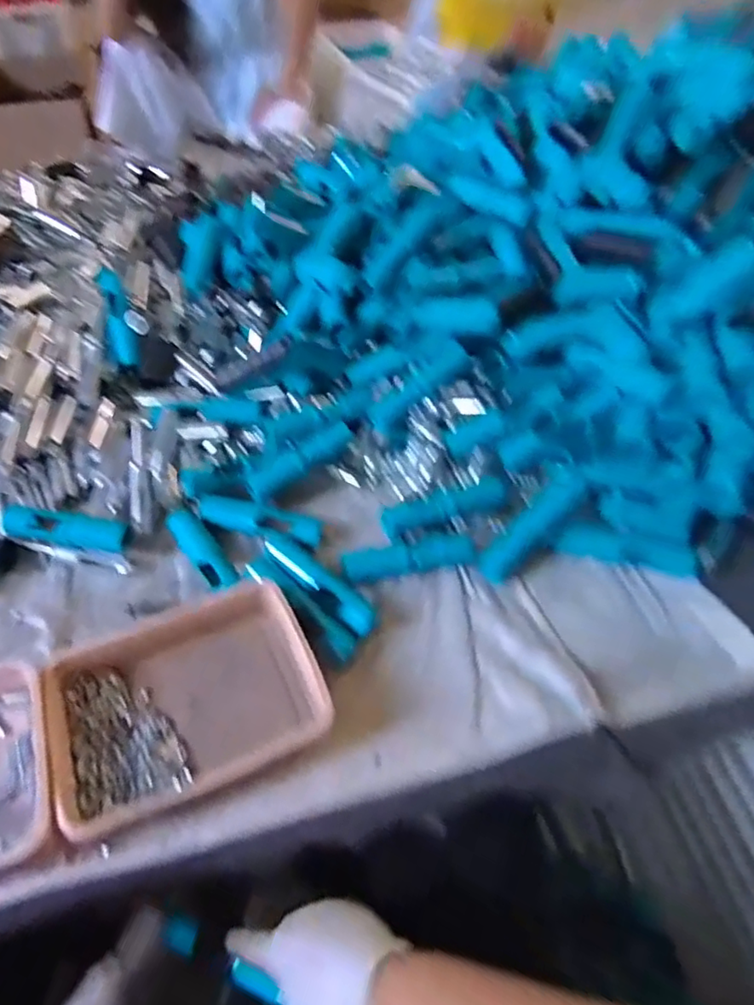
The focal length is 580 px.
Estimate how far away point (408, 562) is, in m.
0.532
